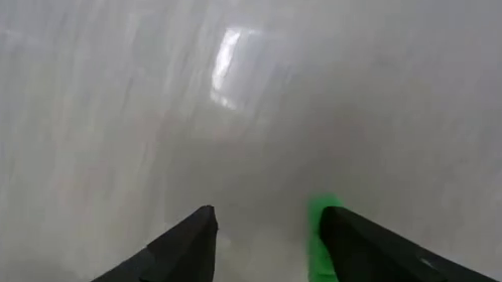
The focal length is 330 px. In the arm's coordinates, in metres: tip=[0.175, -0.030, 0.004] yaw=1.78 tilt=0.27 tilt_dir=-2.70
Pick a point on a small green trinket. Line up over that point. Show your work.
Small green trinket: at (324, 252)
Going straight down, the gripper lands at: (271, 220)
Error right in the picture ≈ 0.017 m
Error up in the picture ≈ -0.008 m
Picture right, in the arm's axes = (cos(yaw), sin(yaw)) = (cos(1.78), sin(1.78)) = (-0.208, 0.978)
Picture up, in the arm's axes = (-sin(yaw), cos(yaw)) = (-0.978, -0.208)
Move = error right * picture right + error up * picture up = 0.017 * (-0.208, 0.978) + (-0.008) * (-0.978, -0.208) = (0.004, 0.018) m
Goal = tip + move = (0.175, -0.030) + (0.004, 0.018) = (0.179, -0.012) m
Length of the move = sqrt(0.004^2 + 0.018^2) = 0.018 m
Lined up already (within 0.02 m)? 0.018 < 0.02, so yes
